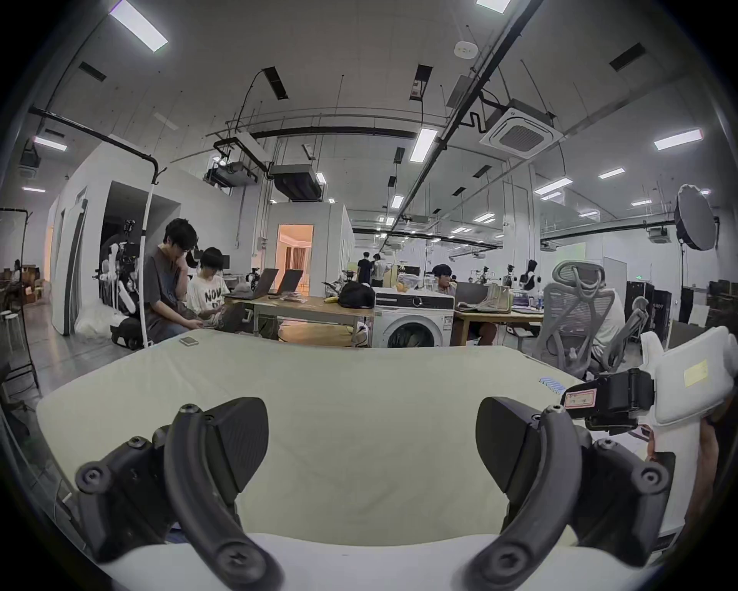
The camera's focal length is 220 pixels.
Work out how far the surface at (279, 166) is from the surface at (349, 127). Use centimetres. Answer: 222.6 centimetres.
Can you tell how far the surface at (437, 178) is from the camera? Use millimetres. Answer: 7296 millimetres.
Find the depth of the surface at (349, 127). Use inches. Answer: 129.8 inches.
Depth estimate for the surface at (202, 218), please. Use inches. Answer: 160.2 inches.
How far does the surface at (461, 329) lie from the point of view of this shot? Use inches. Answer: 63.3 inches.
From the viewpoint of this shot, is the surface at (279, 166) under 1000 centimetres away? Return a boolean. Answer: True
